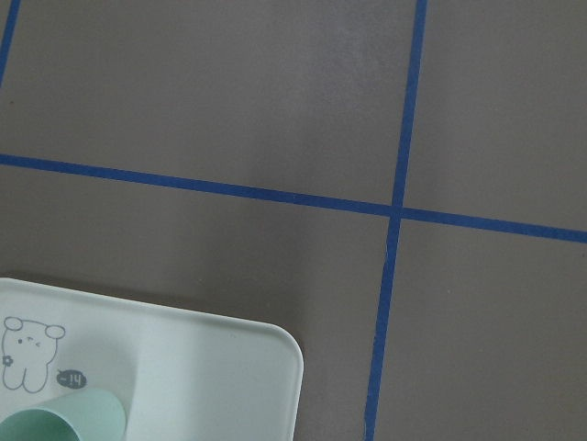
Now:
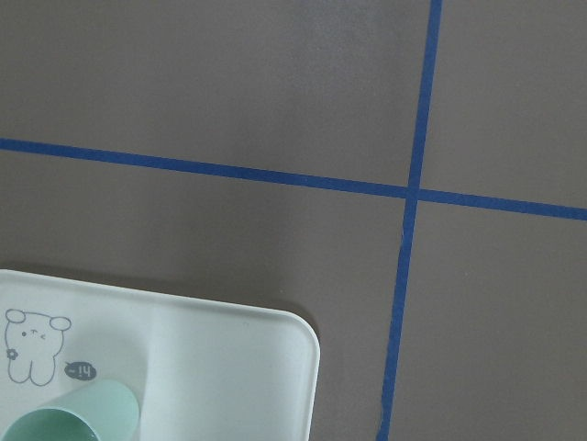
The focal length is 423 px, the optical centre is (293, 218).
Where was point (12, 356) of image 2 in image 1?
[7, 362]
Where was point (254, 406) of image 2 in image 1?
[238, 419]
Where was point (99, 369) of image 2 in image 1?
[89, 378]
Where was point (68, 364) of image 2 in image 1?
[60, 372]
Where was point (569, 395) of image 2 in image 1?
[555, 417]
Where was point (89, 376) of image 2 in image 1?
[79, 384]
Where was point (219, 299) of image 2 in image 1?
[208, 312]
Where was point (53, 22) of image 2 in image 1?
[66, 51]
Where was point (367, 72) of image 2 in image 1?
[353, 97]
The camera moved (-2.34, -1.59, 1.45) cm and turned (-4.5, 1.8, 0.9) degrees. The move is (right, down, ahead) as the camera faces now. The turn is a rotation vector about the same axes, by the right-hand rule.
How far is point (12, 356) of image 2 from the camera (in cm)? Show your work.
Match in image 1: (7, 362)
Lens distortion: small
Corrected for the turn = (7, 362) rotated by (4.5, -1.8, -0.9) degrees = (-4, 333)
Parallax in y = 333 - 356 = -23 px
Pixels from centre = 333 - 218 = 115 px
Depth = (focal length · move down - pixels from centre · move ahead) / parallax = (423 · (-1.59) - 115 · 1.45) / (-23) = (-672.57 - 166.75) / (-23) = -839.32 / (-23) = 36.5 cm
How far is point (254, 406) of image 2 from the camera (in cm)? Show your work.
Match in image 1: (238, 419)
Lens distortion: small
Corrected for the turn = (238, 419) rotated by (4.5, -1.8, -0.9) degrees = (229, 381)
Parallax in x = 229 - 254 = -25 px
Pixels from centre = 229 - 293 = -64 px
Depth = (focal length · move right - pixels from centre · move ahead) / parallax = (423 · (-2.34) - (-64) · 1.45) / (-25) = (-989.82 - (-92.8)) / (-25) = -897.02 / (-25) = 35.9 cm
